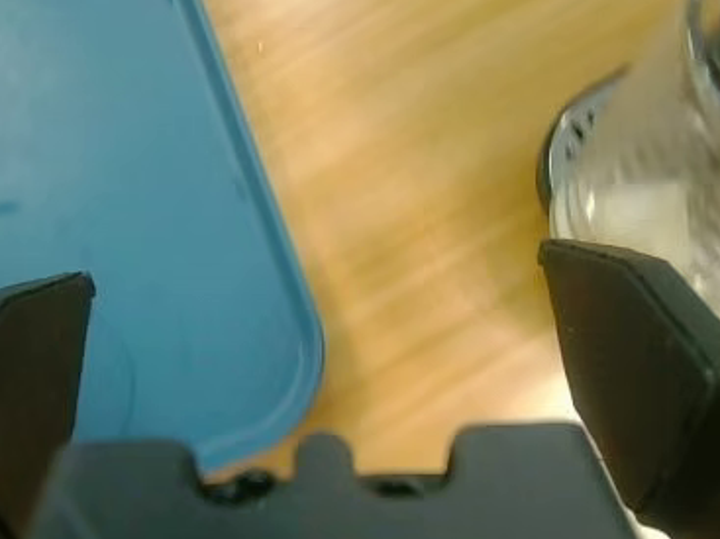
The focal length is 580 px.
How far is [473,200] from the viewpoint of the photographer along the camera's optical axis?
212 millimetres

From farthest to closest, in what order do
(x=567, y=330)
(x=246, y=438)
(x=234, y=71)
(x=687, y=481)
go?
1. (x=234, y=71)
2. (x=246, y=438)
3. (x=567, y=330)
4. (x=687, y=481)

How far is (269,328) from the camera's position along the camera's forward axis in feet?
0.64

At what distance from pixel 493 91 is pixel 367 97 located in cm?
4.6

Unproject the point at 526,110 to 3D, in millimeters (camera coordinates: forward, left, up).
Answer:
(223, -60, 57)

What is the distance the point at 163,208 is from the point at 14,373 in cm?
12.9

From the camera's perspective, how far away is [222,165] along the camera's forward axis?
0.21m

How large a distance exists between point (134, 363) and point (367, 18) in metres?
0.16

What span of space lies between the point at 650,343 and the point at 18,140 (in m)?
0.22

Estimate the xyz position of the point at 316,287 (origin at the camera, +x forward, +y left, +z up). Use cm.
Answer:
(20.2, 1.5, -0.6)

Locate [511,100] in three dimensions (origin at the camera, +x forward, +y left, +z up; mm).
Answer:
(224, -55, 61)

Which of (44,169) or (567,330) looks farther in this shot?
(44,169)

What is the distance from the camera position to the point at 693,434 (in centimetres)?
7.9

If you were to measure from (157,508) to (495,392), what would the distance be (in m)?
0.16

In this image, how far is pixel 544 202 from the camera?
0.633ft

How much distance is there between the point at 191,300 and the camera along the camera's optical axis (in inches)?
7.77

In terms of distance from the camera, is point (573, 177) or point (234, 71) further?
point (234, 71)

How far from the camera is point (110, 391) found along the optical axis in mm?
188

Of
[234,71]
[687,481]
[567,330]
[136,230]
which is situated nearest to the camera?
[687,481]

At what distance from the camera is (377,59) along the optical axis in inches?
8.96

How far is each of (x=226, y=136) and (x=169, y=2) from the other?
0.06 m

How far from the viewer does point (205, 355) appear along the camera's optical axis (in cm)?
19.2

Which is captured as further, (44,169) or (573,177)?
(44,169)
